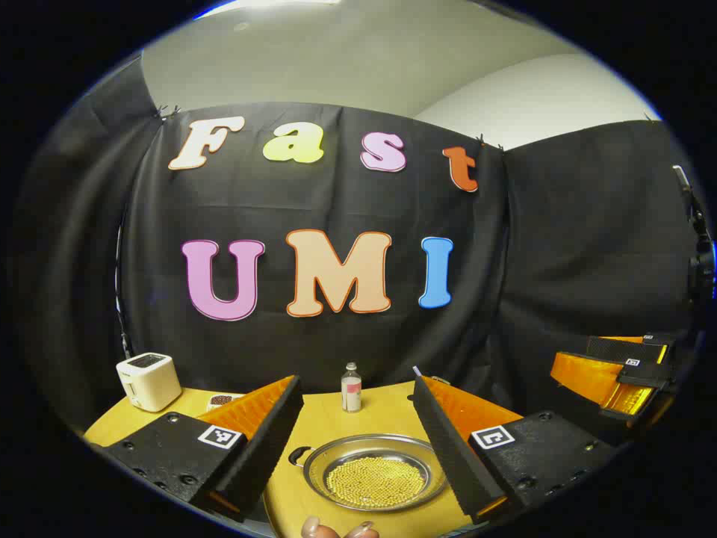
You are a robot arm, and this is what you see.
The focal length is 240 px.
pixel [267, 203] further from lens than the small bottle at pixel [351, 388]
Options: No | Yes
Yes
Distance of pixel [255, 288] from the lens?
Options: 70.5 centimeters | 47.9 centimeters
70.5 centimeters
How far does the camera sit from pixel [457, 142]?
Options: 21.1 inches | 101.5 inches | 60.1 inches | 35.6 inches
35.6 inches
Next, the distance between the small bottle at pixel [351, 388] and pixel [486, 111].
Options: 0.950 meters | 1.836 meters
1.836 meters
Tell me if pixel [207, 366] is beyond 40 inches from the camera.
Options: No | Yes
No
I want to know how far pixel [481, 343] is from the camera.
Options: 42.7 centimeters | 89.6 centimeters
89.6 centimeters
